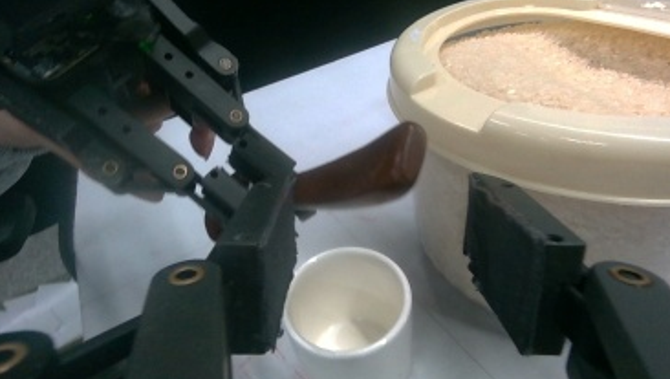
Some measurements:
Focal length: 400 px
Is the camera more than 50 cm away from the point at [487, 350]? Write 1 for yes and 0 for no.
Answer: 0
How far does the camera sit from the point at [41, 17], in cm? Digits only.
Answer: 12.5
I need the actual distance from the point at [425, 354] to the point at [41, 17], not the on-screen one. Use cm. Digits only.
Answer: 23.9
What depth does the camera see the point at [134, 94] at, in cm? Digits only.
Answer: 16.5
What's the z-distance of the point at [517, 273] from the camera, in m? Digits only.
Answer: 0.078
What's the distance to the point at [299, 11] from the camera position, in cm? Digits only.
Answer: 119.1
